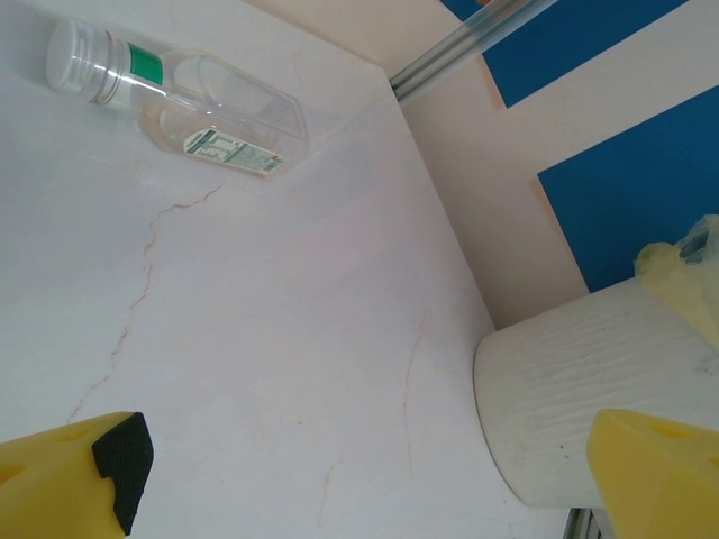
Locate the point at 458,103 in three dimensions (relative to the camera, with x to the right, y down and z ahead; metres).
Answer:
(0.159, -0.266, 0.709)

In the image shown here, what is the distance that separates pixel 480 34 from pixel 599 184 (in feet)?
0.933

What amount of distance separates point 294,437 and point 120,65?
247mm

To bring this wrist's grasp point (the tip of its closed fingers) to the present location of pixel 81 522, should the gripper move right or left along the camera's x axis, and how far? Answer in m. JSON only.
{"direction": "left", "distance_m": 0.048}

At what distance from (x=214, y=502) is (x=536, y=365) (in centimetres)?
36.4

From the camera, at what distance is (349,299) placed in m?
0.400

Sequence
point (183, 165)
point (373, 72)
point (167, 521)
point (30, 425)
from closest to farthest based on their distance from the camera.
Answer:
point (30, 425) → point (167, 521) → point (183, 165) → point (373, 72)

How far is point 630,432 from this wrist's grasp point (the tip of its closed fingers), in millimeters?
50

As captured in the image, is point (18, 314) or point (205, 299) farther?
point (205, 299)

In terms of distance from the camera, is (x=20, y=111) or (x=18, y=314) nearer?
(x=18, y=314)

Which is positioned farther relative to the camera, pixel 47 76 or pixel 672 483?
pixel 47 76

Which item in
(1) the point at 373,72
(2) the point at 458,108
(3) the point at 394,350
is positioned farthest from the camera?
(2) the point at 458,108

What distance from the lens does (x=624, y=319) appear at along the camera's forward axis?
43.6cm

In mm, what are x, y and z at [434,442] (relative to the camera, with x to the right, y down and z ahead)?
(70, 165, 417)

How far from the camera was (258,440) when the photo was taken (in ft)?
0.897

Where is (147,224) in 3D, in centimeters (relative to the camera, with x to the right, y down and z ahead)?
(-13.1, -2.8, 27.0)

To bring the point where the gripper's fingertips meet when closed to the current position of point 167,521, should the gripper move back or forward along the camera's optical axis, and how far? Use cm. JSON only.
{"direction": "forward", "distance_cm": 12.4}

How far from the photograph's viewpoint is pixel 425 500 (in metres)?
0.375

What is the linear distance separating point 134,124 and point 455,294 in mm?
419

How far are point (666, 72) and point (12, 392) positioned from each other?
721 millimetres

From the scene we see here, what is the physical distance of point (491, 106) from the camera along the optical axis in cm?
68.1

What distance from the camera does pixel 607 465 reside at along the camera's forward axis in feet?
0.286

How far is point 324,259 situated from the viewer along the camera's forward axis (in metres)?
0.392

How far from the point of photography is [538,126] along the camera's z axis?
2.123ft

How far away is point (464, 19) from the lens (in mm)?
647

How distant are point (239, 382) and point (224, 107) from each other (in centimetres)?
17.6

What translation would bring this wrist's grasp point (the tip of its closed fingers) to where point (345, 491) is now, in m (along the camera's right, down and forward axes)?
(-0.012, 0.123, 0.218)
